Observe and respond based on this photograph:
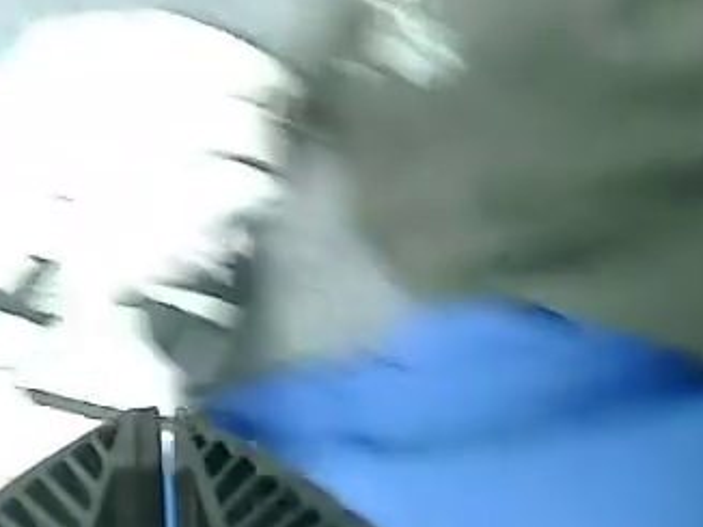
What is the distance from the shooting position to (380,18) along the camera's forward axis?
324 millimetres

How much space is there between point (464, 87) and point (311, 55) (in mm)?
56

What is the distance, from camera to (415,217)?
29.8 cm

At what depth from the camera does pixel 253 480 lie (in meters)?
0.115

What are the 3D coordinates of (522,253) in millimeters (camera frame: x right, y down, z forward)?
(46, -3, 274)

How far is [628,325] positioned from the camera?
26.1cm

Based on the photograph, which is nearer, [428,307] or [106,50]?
[428,307]

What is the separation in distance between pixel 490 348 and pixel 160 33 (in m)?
0.165

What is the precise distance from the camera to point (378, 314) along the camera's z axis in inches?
11.87

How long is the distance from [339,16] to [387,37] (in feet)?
0.067

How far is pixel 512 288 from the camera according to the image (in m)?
0.275

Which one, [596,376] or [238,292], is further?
[238,292]

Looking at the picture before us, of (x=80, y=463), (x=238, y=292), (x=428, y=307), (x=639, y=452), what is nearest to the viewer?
(x=80, y=463)

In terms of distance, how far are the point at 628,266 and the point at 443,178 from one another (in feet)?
0.199

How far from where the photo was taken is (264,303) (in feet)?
1.034

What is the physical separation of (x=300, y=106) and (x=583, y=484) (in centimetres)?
14.9

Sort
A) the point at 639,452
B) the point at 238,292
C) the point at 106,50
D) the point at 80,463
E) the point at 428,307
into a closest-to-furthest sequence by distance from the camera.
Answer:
1. the point at 80,463
2. the point at 639,452
3. the point at 428,307
4. the point at 238,292
5. the point at 106,50

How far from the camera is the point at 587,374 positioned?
0.859 ft

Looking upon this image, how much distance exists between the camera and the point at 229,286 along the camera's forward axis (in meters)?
0.317

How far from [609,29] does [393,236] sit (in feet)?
0.276

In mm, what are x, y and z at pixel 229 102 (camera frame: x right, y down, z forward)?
(-39, -52, 313)

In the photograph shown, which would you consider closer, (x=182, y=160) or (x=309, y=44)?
(x=182, y=160)

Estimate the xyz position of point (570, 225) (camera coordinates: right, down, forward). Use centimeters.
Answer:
(5.7, -1.0, 26.9)
